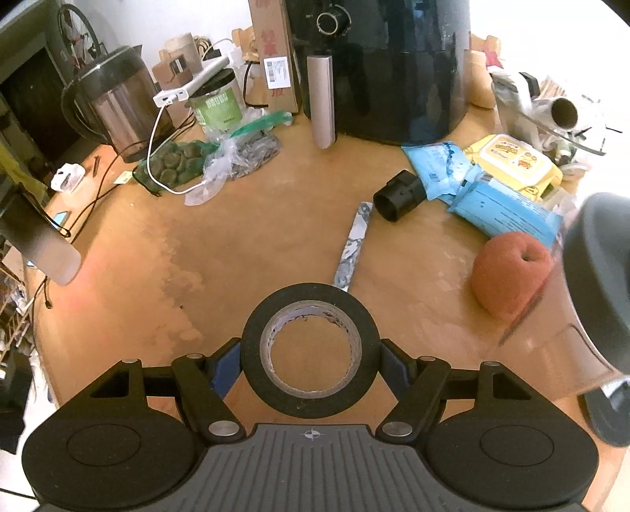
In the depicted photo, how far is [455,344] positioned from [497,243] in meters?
0.096

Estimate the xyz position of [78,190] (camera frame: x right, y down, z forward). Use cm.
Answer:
(-61.5, -22.2, 57.5)

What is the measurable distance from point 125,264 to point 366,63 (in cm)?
42.9

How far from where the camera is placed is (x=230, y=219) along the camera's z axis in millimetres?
370

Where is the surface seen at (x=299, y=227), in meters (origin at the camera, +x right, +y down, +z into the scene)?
(-0.015, -0.055, 0.340)

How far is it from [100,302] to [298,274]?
0.290 m

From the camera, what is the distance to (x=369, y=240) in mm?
312

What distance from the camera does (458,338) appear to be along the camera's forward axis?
237 mm

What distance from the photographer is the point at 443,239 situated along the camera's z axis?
0.968 ft

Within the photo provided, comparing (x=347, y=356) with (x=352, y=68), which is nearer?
(x=347, y=356)

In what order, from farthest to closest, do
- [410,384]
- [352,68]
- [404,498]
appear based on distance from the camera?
[352,68]
[410,384]
[404,498]

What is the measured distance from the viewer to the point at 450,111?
0.343m

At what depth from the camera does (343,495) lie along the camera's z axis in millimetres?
38

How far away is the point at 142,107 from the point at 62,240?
339 mm

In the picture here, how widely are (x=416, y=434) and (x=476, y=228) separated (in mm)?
304

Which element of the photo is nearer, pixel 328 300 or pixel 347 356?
pixel 328 300

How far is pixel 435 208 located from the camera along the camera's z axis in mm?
320

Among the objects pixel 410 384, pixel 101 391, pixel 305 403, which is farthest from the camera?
pixel 305 403

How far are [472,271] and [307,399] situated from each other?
0.207 m

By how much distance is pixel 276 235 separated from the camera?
1.116ft

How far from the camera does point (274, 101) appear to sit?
46.7 cm

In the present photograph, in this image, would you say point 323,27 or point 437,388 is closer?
point 437,388

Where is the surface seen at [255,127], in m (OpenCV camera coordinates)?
(-0.092, -0.240, 0.436)
